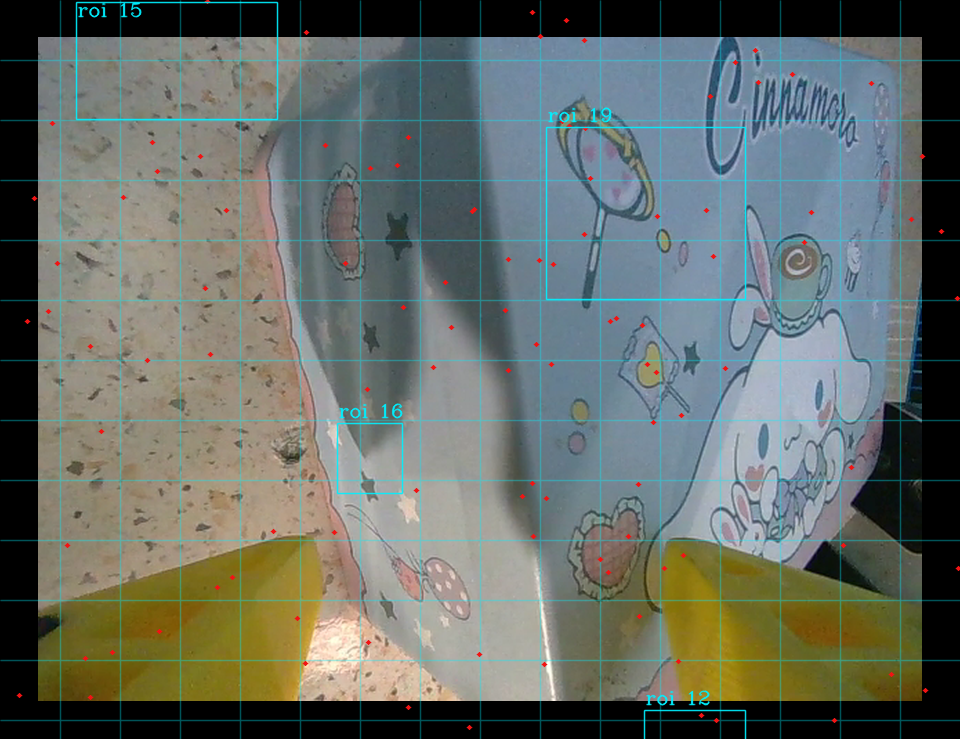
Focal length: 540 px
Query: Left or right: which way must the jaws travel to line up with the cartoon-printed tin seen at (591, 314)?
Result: right
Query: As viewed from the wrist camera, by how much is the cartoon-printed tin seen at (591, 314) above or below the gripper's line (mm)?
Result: up 47
